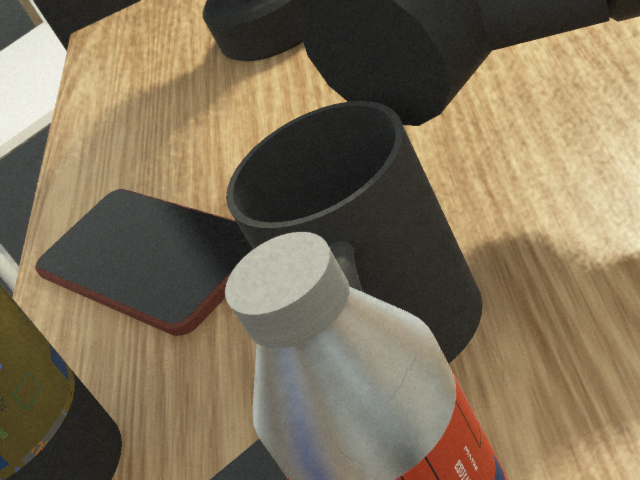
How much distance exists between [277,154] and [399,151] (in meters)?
0.069

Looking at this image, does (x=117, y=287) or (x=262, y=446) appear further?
(x=117, y=287)

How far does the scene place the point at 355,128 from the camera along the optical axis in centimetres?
43.6

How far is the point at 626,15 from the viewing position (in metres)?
0.407

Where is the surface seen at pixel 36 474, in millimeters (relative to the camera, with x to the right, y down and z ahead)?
(-116, 96, 436)

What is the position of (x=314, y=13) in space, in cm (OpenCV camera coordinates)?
(-0.2, -8.9, 41.7)

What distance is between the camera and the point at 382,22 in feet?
1.304

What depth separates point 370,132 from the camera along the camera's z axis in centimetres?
43.3

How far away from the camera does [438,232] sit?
414 millimetres

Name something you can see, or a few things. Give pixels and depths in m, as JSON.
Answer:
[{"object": "mug", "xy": [367, 223], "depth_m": 0.385}, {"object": "phone", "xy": [148, 259], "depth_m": 0.570}]

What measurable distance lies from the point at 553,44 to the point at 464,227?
14.4 centimetres

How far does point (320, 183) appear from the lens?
0.454 m

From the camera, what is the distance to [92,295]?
1.870ft

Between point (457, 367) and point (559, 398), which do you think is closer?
point (559, 398)

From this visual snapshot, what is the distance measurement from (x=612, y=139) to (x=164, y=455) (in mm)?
250

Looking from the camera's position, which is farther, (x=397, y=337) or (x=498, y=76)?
(x=498, y=76)

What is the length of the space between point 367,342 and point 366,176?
183 mm

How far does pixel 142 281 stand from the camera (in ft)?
1.826
